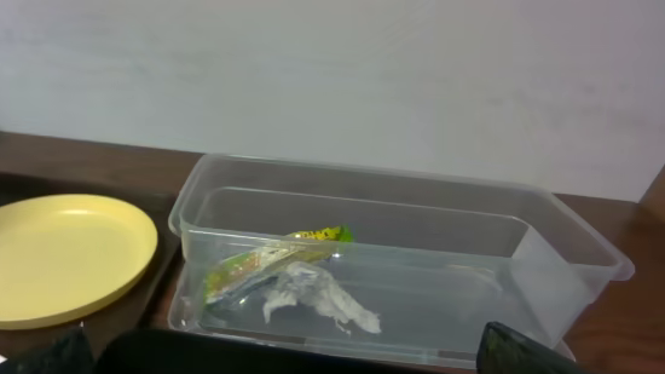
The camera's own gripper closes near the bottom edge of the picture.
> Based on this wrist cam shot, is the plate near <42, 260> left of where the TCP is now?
yes
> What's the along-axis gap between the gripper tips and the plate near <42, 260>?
Around 23.5 cm forward.
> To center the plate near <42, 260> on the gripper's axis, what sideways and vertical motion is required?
It's 21.6 cm left and 11.4 cm down in the gripper's frame.
